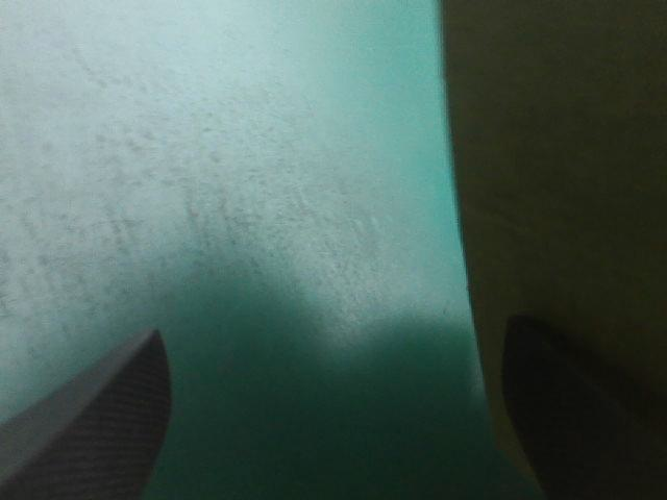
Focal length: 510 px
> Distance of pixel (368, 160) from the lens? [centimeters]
49.9
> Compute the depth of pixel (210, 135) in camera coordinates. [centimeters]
39.1
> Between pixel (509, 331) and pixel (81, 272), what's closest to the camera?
pixel (509, 331)
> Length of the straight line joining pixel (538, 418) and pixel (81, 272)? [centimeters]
25.6
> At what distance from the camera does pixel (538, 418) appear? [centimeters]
10.3
